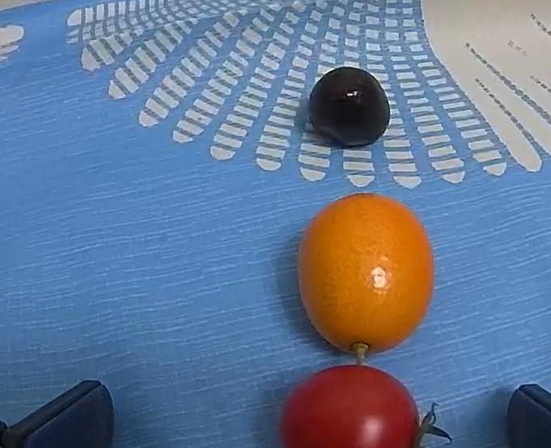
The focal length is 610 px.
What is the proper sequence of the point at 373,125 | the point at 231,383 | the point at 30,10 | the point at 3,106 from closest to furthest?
the point at 231,383
the point at 373,125
the point at 3,106
the point at 30,10

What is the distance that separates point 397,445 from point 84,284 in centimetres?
10.2

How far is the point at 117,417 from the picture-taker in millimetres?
150

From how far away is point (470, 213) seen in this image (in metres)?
0.18

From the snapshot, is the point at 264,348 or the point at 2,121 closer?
the point at 264,348

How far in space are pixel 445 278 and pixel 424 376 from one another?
3.1cm

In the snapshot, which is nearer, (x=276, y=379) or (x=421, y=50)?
(x=276, y=379)

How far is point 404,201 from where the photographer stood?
18.6 centimetres

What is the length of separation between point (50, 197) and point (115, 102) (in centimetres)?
4.6

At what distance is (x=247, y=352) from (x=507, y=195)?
9.6cm

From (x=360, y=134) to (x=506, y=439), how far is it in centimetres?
10.5

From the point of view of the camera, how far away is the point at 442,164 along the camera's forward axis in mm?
193

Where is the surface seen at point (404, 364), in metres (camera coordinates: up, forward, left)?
(-0.037, 0.155, -0.034)

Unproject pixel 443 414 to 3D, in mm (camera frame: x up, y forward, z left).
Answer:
(-49, 146, -43)

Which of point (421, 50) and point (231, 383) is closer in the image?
point (231, 383)

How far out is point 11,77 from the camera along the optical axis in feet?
0.74

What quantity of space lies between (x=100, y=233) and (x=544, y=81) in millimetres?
172

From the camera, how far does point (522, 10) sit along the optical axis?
23.0 cm

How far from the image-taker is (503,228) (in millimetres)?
178

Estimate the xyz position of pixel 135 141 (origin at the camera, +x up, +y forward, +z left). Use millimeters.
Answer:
(29, 204, 48)

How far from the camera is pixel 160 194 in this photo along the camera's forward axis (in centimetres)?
19.1

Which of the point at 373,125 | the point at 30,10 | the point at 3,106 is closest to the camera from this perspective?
the point at 373,125

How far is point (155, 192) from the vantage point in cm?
19.1
